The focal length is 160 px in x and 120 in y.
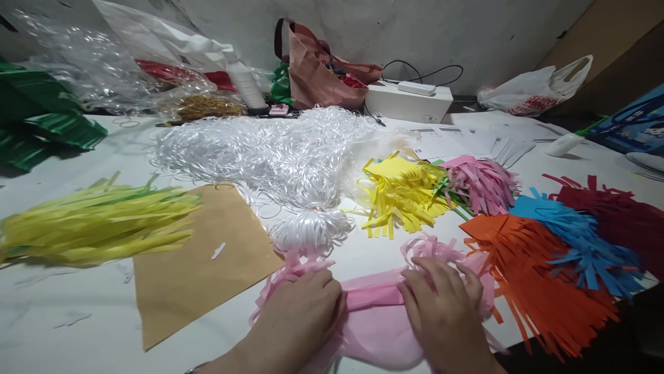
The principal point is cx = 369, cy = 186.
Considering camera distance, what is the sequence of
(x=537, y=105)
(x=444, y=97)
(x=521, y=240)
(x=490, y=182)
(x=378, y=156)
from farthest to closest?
1. (x=537, y=105)
2. (x=444, y=97)
3. (x=378, y=156)
4. (x=490, y=182)
5. (x=521, y=240)

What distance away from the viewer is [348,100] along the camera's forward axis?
620 millimetres

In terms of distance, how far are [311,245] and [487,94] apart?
50.23 inches

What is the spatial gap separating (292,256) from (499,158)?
654 millimetres

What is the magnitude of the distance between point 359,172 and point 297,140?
0.636 ft

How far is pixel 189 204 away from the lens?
325 millimetres

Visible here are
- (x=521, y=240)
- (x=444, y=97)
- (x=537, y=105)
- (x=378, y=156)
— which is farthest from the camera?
(x=537, y=105)

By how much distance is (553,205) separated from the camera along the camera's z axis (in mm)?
386

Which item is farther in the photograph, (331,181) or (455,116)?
(455,116)

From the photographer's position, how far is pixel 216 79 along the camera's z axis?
55.6 cm

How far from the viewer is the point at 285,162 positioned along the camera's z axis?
36.3 cm

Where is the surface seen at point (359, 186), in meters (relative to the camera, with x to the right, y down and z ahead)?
(-0.022, 0.001, 0.354)

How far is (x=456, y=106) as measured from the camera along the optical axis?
3.013 ft

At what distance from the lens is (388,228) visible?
0.324 m

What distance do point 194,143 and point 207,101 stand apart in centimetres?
34.8

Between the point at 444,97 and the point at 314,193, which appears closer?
the point at 314,193

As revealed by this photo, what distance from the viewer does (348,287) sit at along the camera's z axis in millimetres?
248

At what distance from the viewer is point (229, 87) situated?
57.6cm

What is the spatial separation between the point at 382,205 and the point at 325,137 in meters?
0.270

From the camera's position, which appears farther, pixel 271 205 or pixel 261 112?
pixel 261 112

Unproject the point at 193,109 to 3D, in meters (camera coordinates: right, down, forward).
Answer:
(-0.574, -0.330, 0.534)

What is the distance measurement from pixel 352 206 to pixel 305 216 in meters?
0.105

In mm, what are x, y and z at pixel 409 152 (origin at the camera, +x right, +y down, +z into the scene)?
(130, -145, 532)
